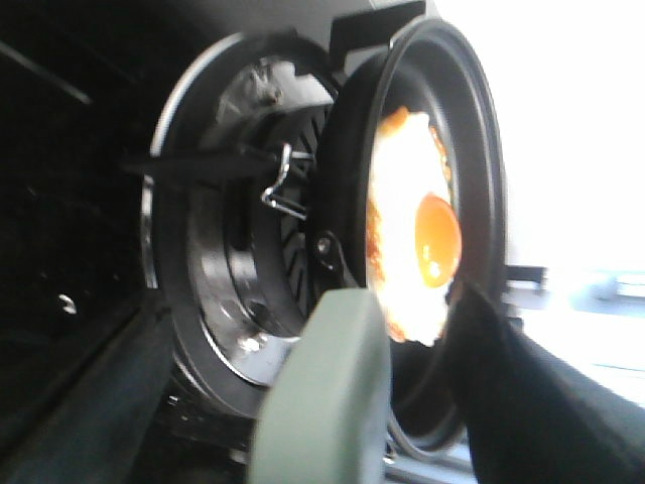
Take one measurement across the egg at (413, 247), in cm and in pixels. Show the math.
Physical span ≈ 9.4 cm
Edges: (413, 113), (413, 340)
Span in the image = 340 − 113 = 227 px
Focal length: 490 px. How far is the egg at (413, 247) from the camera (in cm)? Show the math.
Depth = focal length × physical span / span in the image = 490 × 9.4 / 227 = 20.3 cm
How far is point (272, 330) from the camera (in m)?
0.213
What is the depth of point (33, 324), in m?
0.144
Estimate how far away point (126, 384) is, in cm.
8.8
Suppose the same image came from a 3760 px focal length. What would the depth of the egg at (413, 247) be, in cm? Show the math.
Depth = focal length × physical span / span in the image = 3760 × 9.4 / 227 = 155.7 cm
